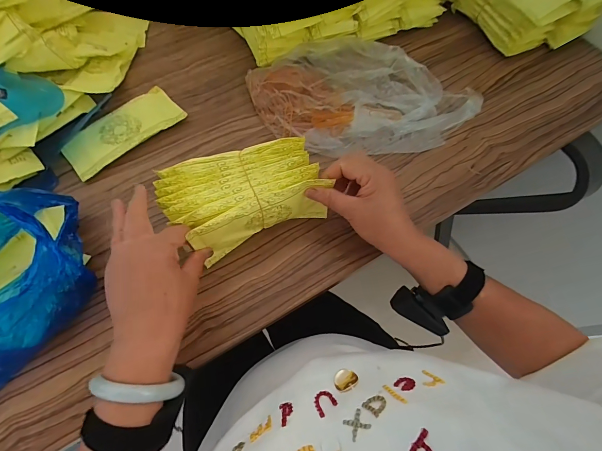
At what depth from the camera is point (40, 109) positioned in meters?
0.441

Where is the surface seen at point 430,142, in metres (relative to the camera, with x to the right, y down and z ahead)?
(0.194, -0.125, 0.467)

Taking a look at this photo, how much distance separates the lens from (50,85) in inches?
18.21

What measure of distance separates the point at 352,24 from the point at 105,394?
589mm

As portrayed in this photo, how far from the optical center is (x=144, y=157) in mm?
457

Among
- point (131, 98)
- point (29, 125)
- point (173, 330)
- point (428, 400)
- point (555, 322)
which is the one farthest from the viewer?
point (131, 98)

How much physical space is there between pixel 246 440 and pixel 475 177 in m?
0.428

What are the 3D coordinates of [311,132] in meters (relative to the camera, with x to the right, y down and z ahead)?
(0.015, -0.140, 0.467)

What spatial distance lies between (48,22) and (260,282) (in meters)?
0.533

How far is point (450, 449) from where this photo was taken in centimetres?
17.5

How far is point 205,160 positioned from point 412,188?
11.04 inches

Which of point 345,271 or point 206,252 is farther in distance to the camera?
point 345,271

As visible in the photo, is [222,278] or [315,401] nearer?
[315,401]

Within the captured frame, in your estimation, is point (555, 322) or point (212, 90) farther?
point (212, 90)

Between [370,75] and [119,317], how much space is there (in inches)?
17.37

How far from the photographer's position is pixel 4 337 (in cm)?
29.6

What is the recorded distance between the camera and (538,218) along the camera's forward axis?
2.465 ft

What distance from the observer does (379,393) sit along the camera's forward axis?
0.751 ft

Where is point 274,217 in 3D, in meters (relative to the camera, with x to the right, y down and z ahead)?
(-0.031, -0.010, 0.365)

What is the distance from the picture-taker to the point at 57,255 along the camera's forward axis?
32.8cm

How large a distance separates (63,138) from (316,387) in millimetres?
497

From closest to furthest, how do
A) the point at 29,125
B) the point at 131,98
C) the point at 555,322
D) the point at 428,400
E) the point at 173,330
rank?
the point at 428,400 < the point at 173,330 < the point at 555,322 < the point at 29,125 < the point at 131,98

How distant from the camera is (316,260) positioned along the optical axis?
0.397 metres
